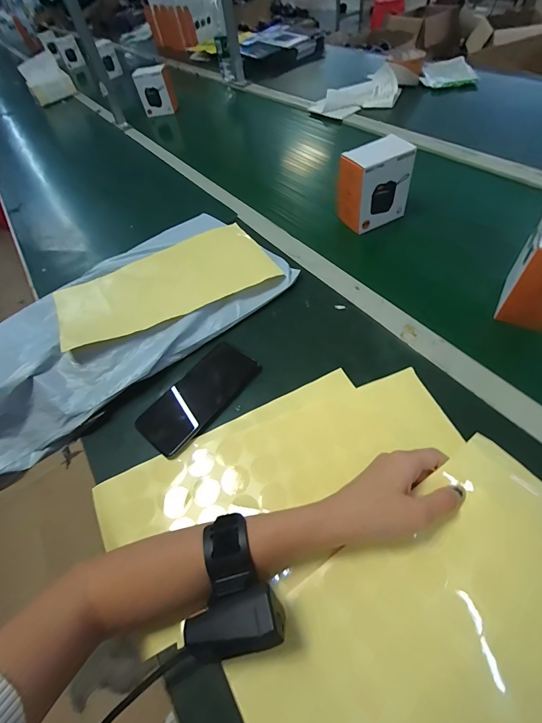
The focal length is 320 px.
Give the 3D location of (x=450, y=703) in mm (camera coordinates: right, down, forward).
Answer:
(126, 239, 226)

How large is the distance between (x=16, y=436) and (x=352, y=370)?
1.424ft

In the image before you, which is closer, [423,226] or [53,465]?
[423,226]

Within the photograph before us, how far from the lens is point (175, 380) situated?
42.9cm

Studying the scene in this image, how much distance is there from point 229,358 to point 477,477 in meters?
0.297

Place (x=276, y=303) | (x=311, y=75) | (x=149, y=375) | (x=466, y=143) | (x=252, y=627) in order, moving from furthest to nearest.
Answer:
(x=311, y=75), (x=466, y=143), (x=276, y=303), (x=149, y=375), (x=252, y=627)

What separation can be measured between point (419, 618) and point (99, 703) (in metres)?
1.118

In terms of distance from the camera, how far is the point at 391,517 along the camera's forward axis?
10.10 inches

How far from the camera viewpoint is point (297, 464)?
351mm

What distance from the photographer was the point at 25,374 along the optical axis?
0.395m

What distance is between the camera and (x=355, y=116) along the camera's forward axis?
858mm

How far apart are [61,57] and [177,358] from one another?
222.1cm

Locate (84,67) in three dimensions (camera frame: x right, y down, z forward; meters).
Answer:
(-1.008, -1.588, 1.751)

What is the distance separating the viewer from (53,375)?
0.409 m

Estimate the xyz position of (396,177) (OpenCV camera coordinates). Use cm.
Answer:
(20.1, -29.5, 52.0)

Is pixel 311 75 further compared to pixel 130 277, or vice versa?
pixel 311 75

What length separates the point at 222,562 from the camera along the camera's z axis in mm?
255

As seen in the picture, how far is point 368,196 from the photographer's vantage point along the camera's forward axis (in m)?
0.525

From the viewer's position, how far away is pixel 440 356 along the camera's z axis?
39.5cm

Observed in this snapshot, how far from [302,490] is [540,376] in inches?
12.84

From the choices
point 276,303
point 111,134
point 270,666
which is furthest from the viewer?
point 111,134

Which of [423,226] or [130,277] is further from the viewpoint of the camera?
[423,226]

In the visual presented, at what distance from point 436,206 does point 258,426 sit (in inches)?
26.40
